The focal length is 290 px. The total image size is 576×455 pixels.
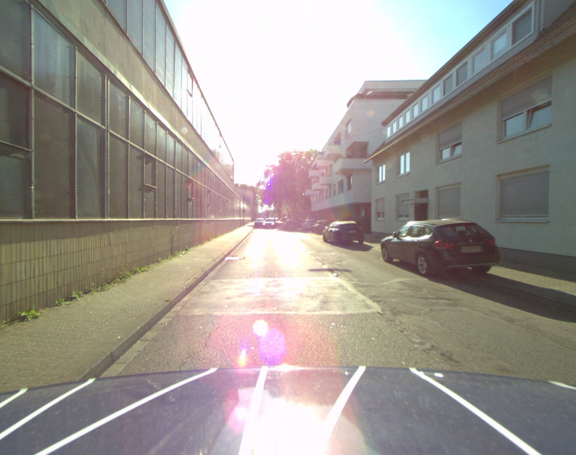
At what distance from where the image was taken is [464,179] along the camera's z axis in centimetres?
1241

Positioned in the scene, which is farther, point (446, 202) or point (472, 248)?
point (446, 202)

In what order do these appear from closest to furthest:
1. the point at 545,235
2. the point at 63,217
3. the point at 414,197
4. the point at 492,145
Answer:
1. the point at 63,217
2. the point at 545,235
3. the point at 492,145
4. the point at 414,197

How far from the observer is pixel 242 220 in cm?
4799

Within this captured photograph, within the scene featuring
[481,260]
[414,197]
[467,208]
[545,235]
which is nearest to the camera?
[481,260]

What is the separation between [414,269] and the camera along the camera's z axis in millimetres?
8775

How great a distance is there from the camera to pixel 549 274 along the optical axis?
874 cm

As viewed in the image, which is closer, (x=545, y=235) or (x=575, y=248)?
(x=575, y=248)

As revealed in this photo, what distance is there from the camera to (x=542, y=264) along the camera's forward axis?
29.3 ft

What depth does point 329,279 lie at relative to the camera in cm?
918

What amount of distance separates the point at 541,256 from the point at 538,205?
1497 mm

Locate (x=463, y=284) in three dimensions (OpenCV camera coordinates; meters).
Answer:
(5.13, 1.68, 9.00)

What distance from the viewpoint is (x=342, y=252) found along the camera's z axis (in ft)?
60.6

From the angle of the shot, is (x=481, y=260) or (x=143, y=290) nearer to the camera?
(x=143, y=290)

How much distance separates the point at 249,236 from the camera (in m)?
27.4

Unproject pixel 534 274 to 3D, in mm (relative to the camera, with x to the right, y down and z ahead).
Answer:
(7246, 1368, 9209)

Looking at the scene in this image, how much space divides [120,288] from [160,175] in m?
4.33

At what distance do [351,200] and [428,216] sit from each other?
14849 mm

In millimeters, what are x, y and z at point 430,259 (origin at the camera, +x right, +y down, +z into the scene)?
(3702, 840, 7916)

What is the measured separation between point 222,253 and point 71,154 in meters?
8.54

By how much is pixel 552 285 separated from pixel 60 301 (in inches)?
464

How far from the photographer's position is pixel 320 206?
51.1 m

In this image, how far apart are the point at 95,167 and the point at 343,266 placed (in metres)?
9.59
